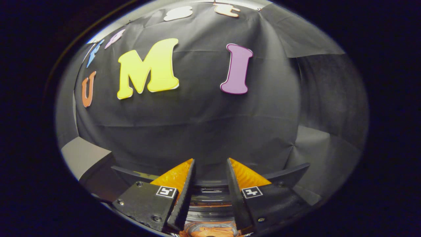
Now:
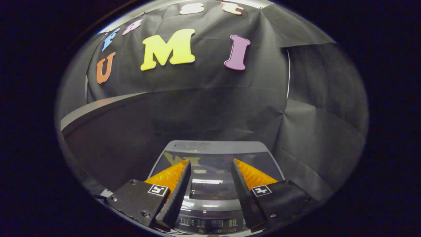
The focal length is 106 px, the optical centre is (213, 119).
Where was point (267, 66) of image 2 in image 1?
[273, 86]
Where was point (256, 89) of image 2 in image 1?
[261, 117]
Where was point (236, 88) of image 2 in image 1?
[236, 118]
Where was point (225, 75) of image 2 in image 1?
[222, 102]
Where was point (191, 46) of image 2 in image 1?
[173, 64]
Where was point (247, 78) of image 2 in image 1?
[250, 104]
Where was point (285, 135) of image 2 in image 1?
[293, 166]
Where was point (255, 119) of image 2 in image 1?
[260, 153]
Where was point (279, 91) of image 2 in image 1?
[288, 117]
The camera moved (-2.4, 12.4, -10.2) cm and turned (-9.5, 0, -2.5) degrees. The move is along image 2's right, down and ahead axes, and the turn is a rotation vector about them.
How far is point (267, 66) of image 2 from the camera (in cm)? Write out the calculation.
Same point in image 1: (273, 86)
Lens distortion: too large to triangulate
Depth ≈ 46.9 cm
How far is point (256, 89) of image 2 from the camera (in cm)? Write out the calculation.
Same point in image 1: (261, 117)
Lens distortion: too large to triangulate
Depth ≈ 55.2 cm
